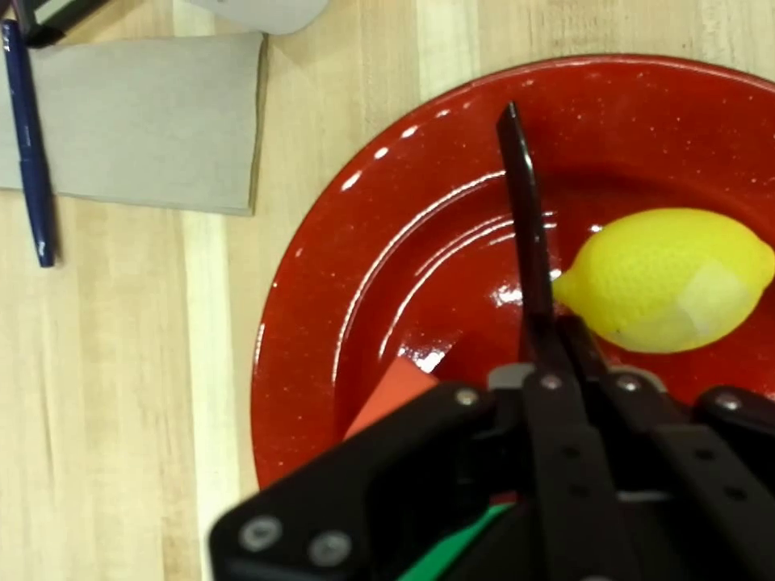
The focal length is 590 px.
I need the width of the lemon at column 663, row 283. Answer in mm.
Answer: 47 millimetres
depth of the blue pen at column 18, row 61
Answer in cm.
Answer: 33.0 centimetres
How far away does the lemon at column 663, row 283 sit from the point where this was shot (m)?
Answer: 0.166 metres
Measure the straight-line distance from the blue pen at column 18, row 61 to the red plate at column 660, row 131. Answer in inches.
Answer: 13.6 inches
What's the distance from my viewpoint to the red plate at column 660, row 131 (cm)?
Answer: 19.5 centimetres
